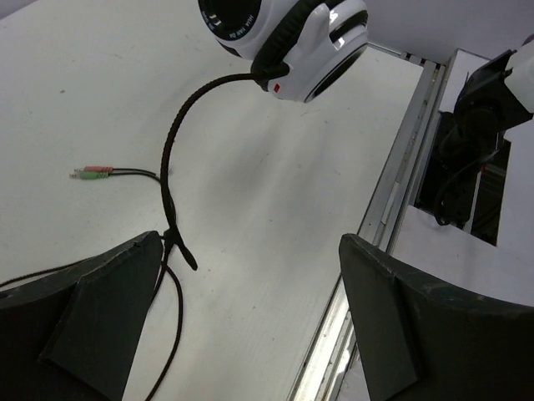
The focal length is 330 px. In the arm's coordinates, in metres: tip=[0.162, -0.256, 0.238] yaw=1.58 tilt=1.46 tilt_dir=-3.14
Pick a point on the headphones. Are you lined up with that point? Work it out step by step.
Headphones: pixel (318, 37)
Where the gripper would land if lowered vertically: (235, 338)
Error right in the image ≈ 0.042 m
Error up in the image ≈ 0.154 m
Image right, in the arm's axes = (cos(yaw), sin(yaw)) = (cos(1.58), sin(1.58)) = (-0.009, 1.000)
Image up, in the arm's axes = (-sin(yaw), cos(yaw)) = (-1.000, -0.009)
Move = error right × image right + error up × image up = 0.042 × (-0.009, 1.000) + 0.154 × (-1.000, -0.009) = (-0.154, 0.041) m
Goal = tip + move = (0.162, -0.256) + (-0.154, 0.041) = (0.008, -0.215) m
Length of the move = √((-0.154)² + 0.041²) = 0.159 m
Lined up (within 0.02 m)? 0.159 ≥ 0.02, so no
